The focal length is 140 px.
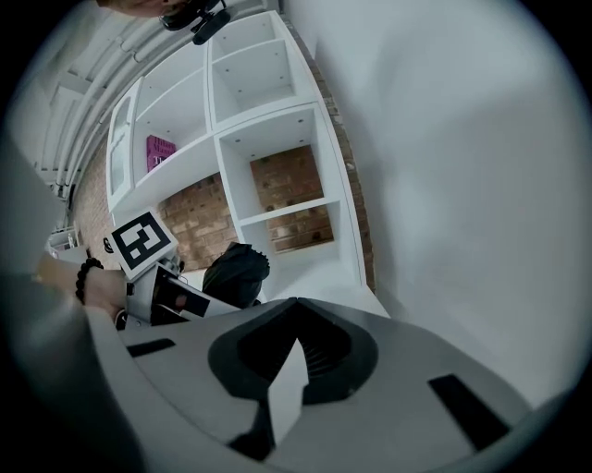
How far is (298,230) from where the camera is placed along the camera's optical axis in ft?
2.150

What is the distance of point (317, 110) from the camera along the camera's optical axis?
27.7 centimetres

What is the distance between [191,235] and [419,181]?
100.3 centimetres

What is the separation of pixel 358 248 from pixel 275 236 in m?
0.422

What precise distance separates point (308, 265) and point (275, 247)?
0.695 ft

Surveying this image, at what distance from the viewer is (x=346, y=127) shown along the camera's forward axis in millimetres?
538

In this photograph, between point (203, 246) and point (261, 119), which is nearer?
point (261, 119)

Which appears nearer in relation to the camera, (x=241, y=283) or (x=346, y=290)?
(x=241, y=283)

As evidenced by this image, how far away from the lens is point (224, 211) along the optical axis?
0.646 m

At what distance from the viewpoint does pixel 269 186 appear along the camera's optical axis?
0.619 meters

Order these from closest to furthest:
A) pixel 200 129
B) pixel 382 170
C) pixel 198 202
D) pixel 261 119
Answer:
pixel 261 119 → pixel 382 170 → pixel 200 129 → pixel 198 202

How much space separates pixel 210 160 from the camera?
41.8 centimetres

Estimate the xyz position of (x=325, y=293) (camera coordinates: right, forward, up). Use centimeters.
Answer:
(7.4, 36.6, -17.1)

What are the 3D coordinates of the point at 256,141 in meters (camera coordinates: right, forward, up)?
(-0.129, 0.377, 0.278)

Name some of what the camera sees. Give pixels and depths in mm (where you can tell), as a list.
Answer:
- point (289, 383)
- umbrella (236, 272): 169 mm

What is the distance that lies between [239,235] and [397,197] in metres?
0.474

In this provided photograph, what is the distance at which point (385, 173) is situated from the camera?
1.315 ft

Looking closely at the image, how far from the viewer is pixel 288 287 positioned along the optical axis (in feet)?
1.412
